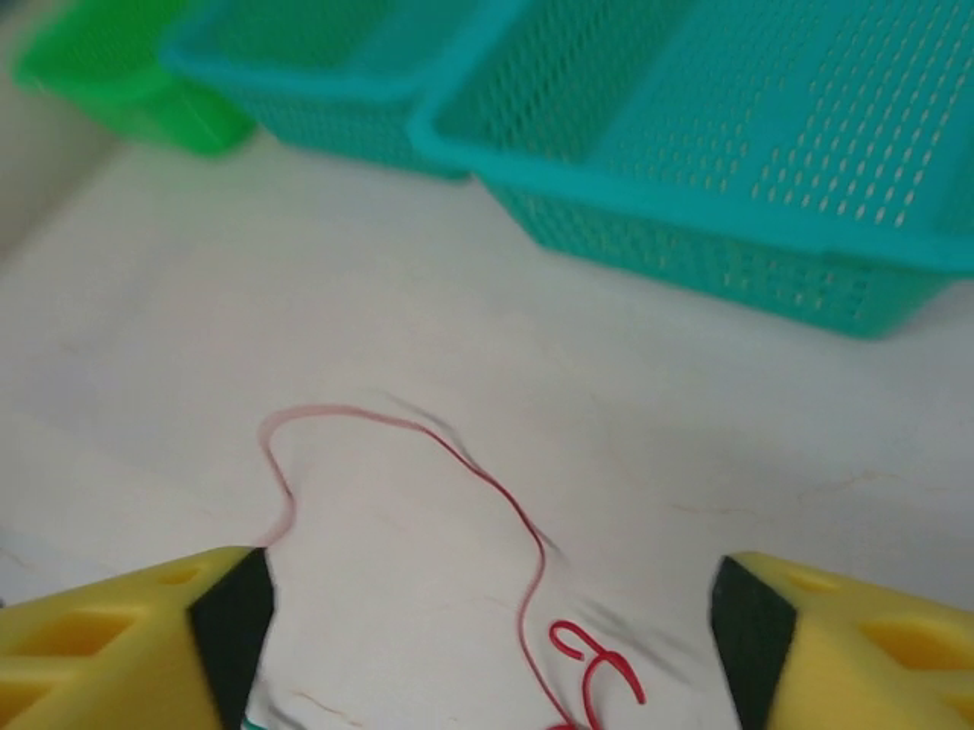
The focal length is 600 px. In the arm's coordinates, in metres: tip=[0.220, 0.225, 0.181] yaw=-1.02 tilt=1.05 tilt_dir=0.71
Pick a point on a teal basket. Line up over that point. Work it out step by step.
Teal basket: pixel (769, 155)
Spot straight below the gripper: (610, 673)
Error right in the picture ≈ 0.120 m
Error up in the picture ≈ 0.264 m
Picture right, in the arm's axes = (cos(yaw), sin(yaw)) = (cos(-1.02), sin(-1.02)) = (0.523, -0.852)
Picture up, in the arm's axes = (-sin(yaw), cos(yaw)) = (0.852, 0.523)
Move = error right × picture right + error up × picture up = 0.120 × (0.523, -0.852) + 0.264 × (0.852, 0.523) = (0.288, 0.036) m
New position = tip + move = (0.220, 0.225) + (0.288, 0.036) = (0.508, 0.261) m
Distance to move = √(0.288² + 0.036²) = 0.290 m
Already lined up (within 0.02 m)? 0.290 ≥ 0.02, so no
